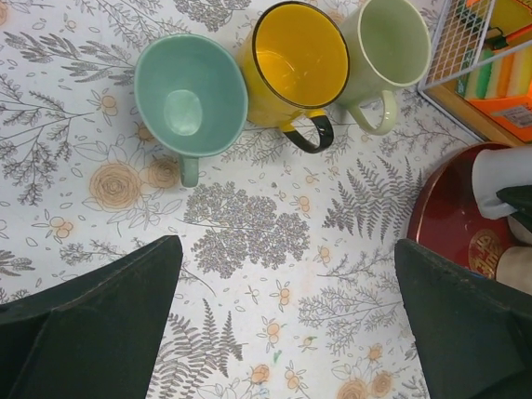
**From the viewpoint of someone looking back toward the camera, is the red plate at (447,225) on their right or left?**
Left.

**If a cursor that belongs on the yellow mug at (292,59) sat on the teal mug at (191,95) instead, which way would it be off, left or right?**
Left.

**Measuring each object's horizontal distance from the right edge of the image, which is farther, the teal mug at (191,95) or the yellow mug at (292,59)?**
The teal mug.

